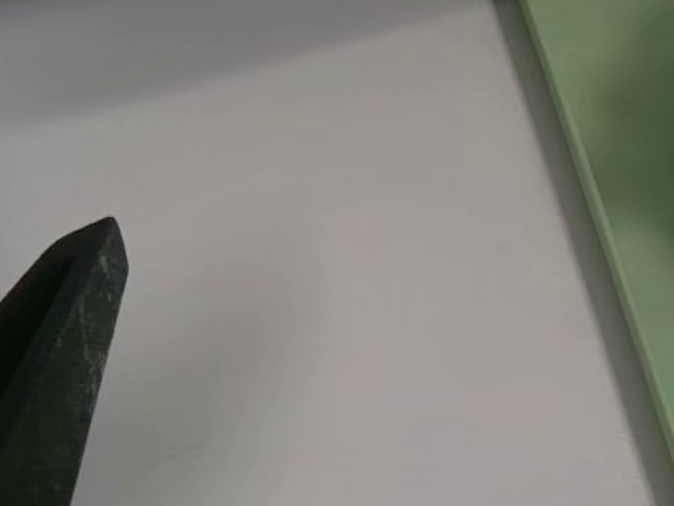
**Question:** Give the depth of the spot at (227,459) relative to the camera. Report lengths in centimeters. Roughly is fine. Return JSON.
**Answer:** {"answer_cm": 28}

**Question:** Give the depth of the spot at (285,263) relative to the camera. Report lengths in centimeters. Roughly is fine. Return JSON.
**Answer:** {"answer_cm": 30}

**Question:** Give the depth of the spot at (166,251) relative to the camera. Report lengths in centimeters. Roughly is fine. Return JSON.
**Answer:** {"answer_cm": 30}

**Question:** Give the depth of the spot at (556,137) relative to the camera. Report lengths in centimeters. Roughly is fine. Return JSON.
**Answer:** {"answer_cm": 30}

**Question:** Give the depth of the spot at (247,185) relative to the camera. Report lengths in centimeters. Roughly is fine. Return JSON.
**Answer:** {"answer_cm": 30}

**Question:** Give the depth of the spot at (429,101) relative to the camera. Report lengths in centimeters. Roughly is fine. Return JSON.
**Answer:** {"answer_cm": 31}

